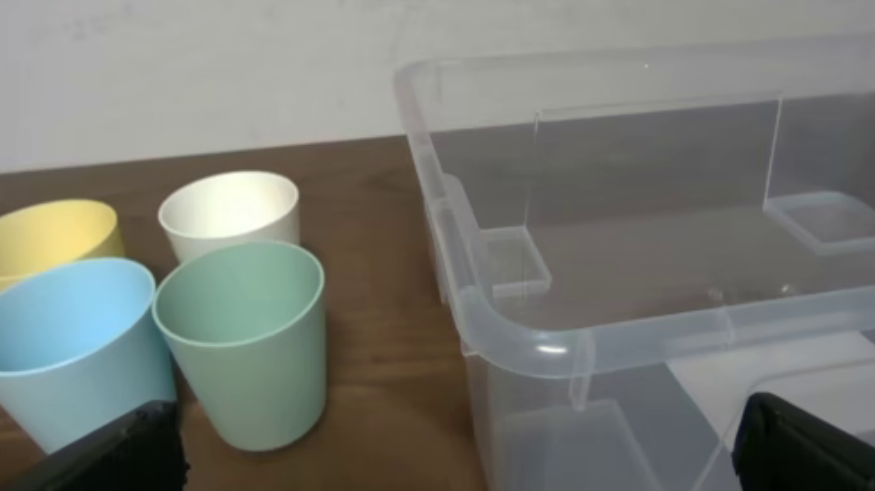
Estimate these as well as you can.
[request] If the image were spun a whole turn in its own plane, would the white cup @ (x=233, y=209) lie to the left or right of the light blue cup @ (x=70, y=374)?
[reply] Right
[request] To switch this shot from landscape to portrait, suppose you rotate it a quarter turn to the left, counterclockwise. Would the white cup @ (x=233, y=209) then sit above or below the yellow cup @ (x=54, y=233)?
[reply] Above
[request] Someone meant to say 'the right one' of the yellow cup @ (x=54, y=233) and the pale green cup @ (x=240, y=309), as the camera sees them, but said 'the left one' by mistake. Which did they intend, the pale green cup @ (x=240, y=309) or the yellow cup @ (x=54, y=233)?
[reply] The pale green cup
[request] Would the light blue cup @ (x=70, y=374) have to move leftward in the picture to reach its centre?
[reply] No
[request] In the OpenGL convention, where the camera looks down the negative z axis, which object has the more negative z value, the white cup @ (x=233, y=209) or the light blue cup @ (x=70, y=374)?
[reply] The white cup
